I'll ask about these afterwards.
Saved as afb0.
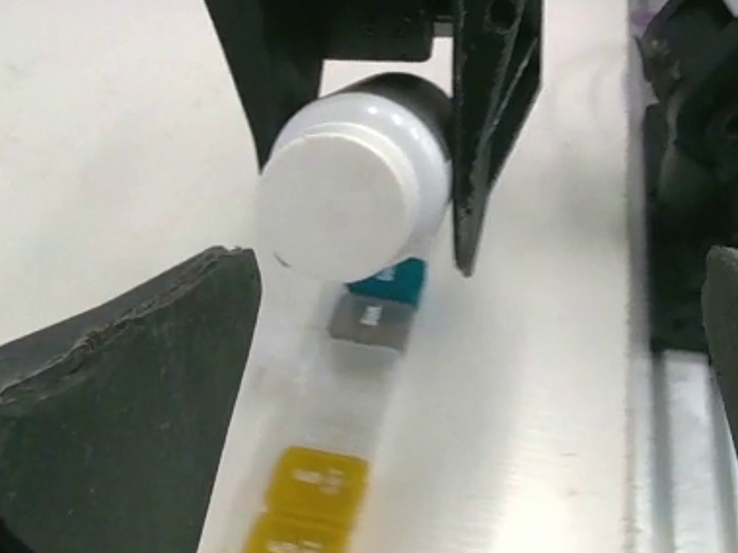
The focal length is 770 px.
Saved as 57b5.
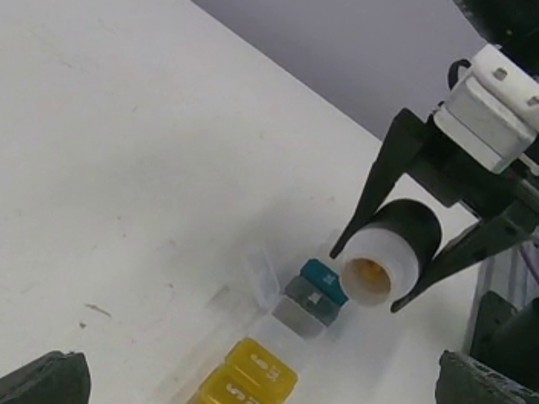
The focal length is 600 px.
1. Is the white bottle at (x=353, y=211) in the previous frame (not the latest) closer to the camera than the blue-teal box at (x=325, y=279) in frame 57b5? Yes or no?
Yes.
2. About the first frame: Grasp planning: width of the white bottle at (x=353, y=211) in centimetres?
4.9 centimetres.
